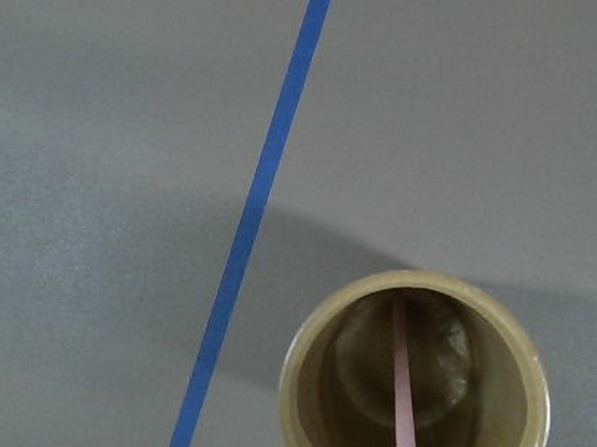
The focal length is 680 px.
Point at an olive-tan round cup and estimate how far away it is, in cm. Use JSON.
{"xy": [478, 378], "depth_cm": 30.3}
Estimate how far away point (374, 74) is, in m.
0.334
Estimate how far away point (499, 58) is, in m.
0.329
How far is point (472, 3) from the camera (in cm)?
33.0
